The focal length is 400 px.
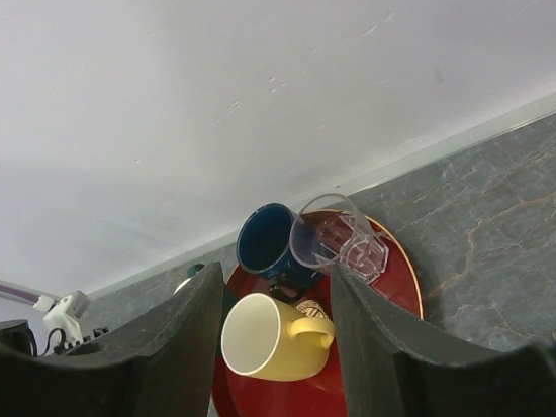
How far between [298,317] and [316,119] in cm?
22.7

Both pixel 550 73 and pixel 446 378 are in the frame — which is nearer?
pixel 446 378

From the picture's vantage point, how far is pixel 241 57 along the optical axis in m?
0.400

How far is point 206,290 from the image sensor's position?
11.5cm

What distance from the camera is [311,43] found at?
1.262ft

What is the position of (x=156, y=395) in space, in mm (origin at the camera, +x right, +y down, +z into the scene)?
(-21, 33, 69)

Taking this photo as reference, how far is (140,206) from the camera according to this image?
24.73 inches

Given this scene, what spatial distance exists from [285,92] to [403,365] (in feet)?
1.321

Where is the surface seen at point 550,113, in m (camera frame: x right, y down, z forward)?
(0.285, -0.099, 0.408)

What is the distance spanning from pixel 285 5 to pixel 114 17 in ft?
0.522

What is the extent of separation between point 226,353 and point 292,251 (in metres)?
0.124

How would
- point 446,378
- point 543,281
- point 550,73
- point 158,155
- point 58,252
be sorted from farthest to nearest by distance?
point 58,252 > point 158,155 > point 550,73 > point 543,281 > point 446,378

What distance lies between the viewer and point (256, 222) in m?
0.498

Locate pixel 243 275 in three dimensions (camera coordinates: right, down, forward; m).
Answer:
(-0.050, 0.097, 0.574)

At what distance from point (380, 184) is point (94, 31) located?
14.13 inches

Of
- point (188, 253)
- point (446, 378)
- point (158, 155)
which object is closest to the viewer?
point (446, 378)

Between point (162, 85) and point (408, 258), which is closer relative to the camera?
point (408, 258)

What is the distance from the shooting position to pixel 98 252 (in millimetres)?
761

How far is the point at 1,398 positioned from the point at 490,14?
429 millimetres

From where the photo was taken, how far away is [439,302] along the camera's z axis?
390mm

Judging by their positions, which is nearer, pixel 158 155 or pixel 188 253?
pixel 158 155

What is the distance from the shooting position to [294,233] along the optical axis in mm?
434

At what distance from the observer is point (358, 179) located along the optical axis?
1.776 feet
